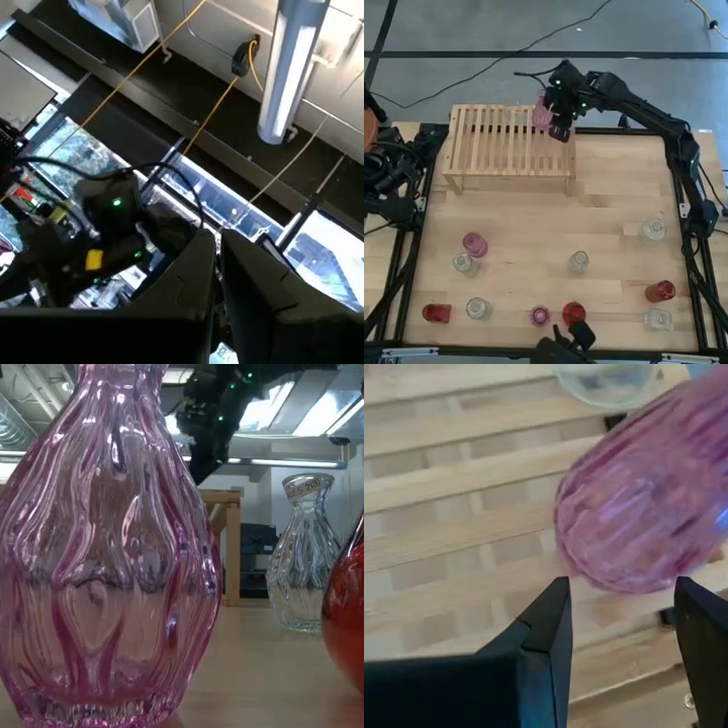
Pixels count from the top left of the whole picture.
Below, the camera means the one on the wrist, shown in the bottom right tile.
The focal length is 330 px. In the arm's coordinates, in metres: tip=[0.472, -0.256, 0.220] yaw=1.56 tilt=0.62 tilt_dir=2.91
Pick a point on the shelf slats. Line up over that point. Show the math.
Shelf slats: at (393, 540)
Where the gripper would land: (594, 608)
Offset right in the picture ≈ -0.096 m
Offset up in the picture ≈ 0.030 m
Picture right, in the arm's axes = (cos(yaw), sin(yaw)) = (cos(1.56), sin(1.56)) = (0.011, 1.000)
Picture up, in the arm's axes = (-sin(yaw), cos(yaw)) = (-1.000, 0.011)
Move = offset right × picture right + offset up × picture up = -0.096 × (0.011, 1.000) + 0.030 × (-1.000, 0.011) = (-0.031, -0.096) m
Goal = tip + move = (0.472, -0.256) + (-0.031, -0.096) = (0.441, -0.352) m
Length of the move = √((-0.031)² + (-0.096)²) = 0.101 m
Lined up to begin with (within 0.02 m)? 0.101 ≥ 0.02, so no
